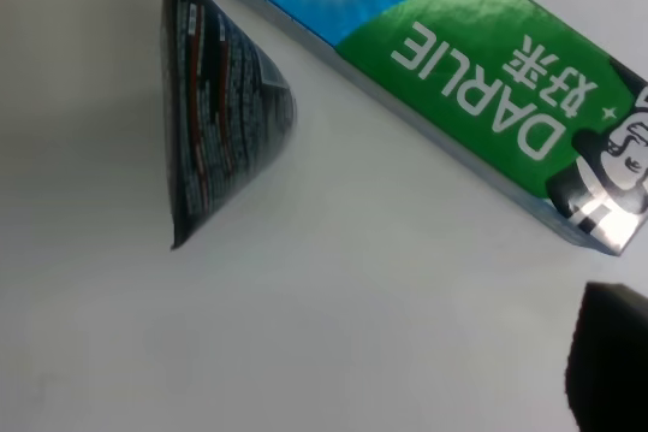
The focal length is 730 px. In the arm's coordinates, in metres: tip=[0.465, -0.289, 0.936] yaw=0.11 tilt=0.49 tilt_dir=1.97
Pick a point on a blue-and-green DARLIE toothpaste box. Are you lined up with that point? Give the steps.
Blue-and-green DARLIE toothpaste box: pixel (536, 108)
Where the gripper would land: (324, 261)
Gap right in the image: about 0.076 m
Gap up in the image: about 0.057 m
Image right, in the arm's axes = (cos(yaw), sin(yaw)) = (cos(0.11), sin(0.11)) = (0.994, 0.110)
Image up, in the arm's axes = (-sin(yaw), cos(yaw)) = (-0.110, 0.994)
Move = gap right * image right + gap up * image up = 0.076 * (0.994, 0.110) + 0.057 * (-0.110, 0.994) = (0.069, 0.065) m
Target = tip + move = (0.465, -0.289) + (0.069, 0.065) = (0.534, -0.224) m
Distance to move = sqrt(0.069^2 + 0.065^2) = 0.095 m
Lined up (within 0.02 m)? 0.095 >= 0.02, so no
